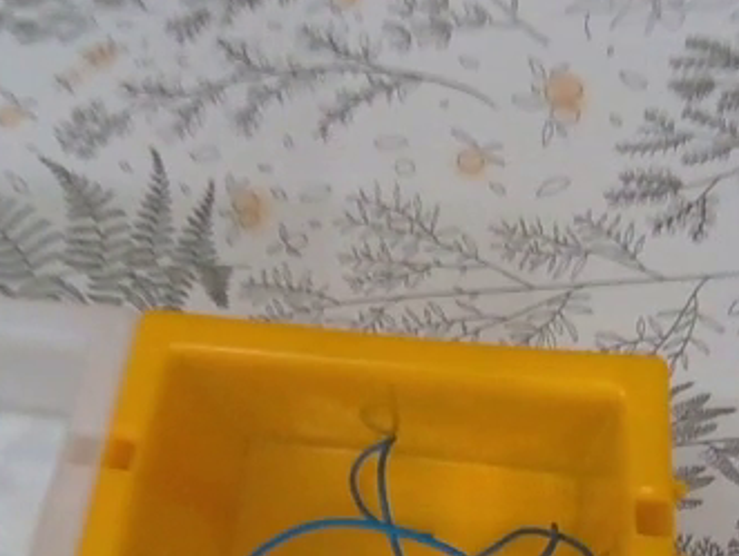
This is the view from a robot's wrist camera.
1. The surface at (123, 467) vs the surface at (382, 126), which is nearer the lens?
A: the surface at (382, 126)
B: the surface at (123, 467)
B
2. The surface at (373, 423) vs the surface at (579, 329), which is nearer the lens?
A: the surface at (579, 329)
B: the surface at (373, 423)
B
3. The surface at (21, 409) vs the surface at (141, 499), which is nearer the lens?
A: the surface at (21, 409)
B: the surface at (141, 499)
B
4. What's the camera depth reading for the surface at (650, 226)?
A: 99.4 centimeters
B: 186.1 centimeters
C: 28.3 centimeters
D: 53.1 centimeters
C
5. What is the direct line distance between the surface at (382, 126) and the surface at (123, 467)?
A: 16.7 centimeters
B: 24.3 centimeters
C: 11.5 centimeters
D: 7.9 centimeters
A
